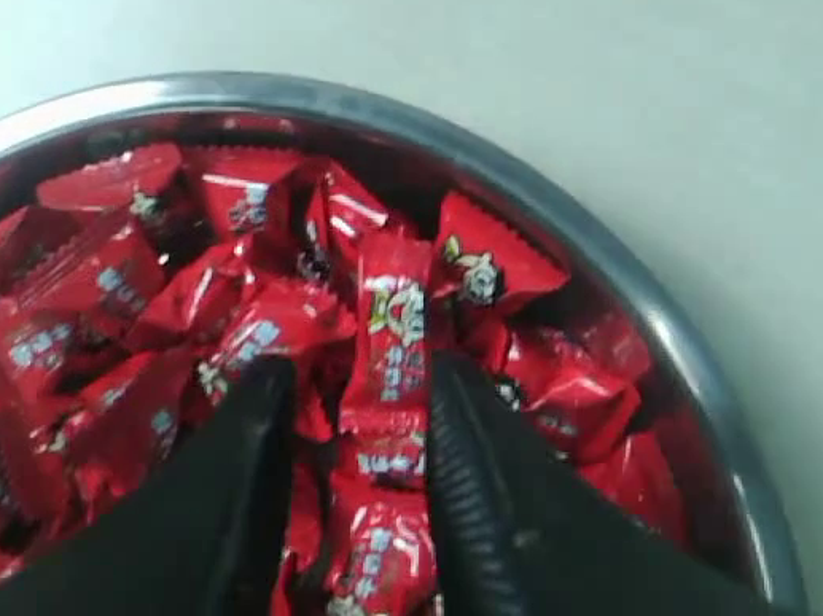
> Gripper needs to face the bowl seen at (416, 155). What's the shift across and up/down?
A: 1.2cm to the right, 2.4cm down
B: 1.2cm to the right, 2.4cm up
B
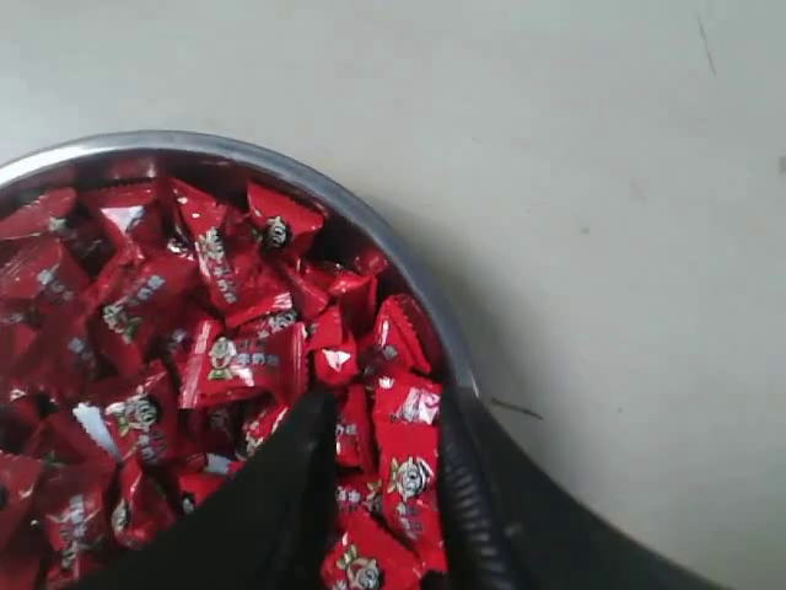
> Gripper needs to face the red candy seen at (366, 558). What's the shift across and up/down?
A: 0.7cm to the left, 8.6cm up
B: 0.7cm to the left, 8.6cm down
B
